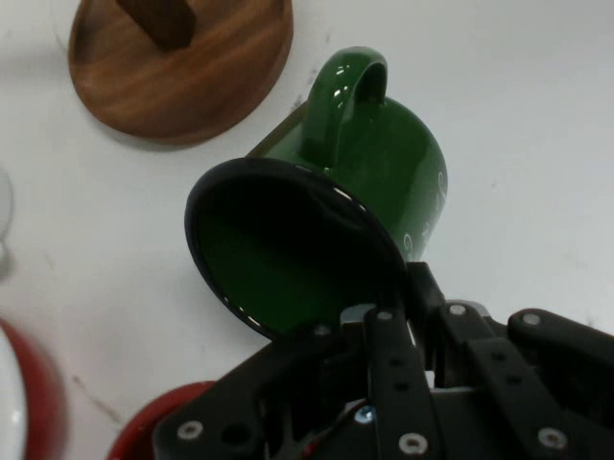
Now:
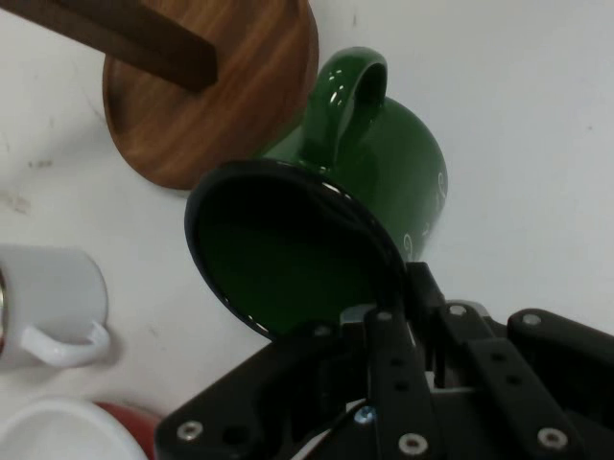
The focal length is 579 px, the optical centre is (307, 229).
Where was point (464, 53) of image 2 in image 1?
[410, 94]
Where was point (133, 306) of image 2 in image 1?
[35, 231]
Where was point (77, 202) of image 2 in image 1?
[9, 117]
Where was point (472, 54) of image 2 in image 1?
[416, 97]
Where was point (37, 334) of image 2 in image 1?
out of view
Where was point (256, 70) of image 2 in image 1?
[228, 49]
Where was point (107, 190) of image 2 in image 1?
[45, 115]
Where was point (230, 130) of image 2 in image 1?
[187, 94]
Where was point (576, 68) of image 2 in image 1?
[494, 134]
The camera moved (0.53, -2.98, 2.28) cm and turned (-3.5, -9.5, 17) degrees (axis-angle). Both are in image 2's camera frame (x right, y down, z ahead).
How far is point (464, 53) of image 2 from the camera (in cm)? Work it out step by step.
Match in image 1: (410, 94)
Lens distortion: small
With the camera's turn undone = (410, 94) rotated by (3.5, 9.5, -17) degrees = (461, 10)
Disparity in y = 10 − 53 = -43 px
Pixels from centre = 10 − 229 = -219 px
Depth = (focal length × move down − pixels from centre × move ahead) ÷ disparity = (579 × (-2.98) − (-219) × 2.28) ÷ (-43) = (-1725.42 − (-499.32)) ÷ (-43) = -1226.1 ÷ (-43) = 28.5 cm
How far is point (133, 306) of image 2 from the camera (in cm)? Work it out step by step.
Match in image 1: (35, 231)
Lens distortion: small
With the camera's turn undone = (35, 231) rotated by (3.5, 9.5, -17) degrees = (150, 258)
Disparity in y = 258 − 306 = -48 px
Pixels from centre = 258 − 229 = 29 px
Depth = (focal length × move down − pixels from centre × move ahead) ÷ disparity = (579 × (-2.98) − 29 × 2.28) ÷ (-48) = (-1725.42 − 66.12) ÷ (-48) = -1791.54 ÷ (-48) = 37.3 cm
